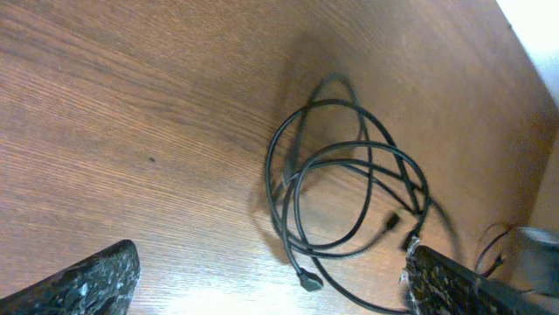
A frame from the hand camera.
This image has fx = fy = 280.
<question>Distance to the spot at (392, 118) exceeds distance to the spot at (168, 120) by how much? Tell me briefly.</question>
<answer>0.158 m more distance.</answer>
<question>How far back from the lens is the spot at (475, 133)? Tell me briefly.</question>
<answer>Depth: 0.542 m.</answer>
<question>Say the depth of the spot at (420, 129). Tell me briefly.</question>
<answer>Roughly 0.447 m.</answer>
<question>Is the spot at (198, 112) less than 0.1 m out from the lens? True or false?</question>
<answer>False.</answer>
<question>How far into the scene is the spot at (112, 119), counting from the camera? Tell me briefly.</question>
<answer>Depth: 0.227 m.</answer>
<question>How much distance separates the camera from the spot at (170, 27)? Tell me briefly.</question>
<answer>Depth: 0.241 m.</answer>
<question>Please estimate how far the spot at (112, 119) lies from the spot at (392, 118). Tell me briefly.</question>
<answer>Best guess: 0.349 m.</answer>
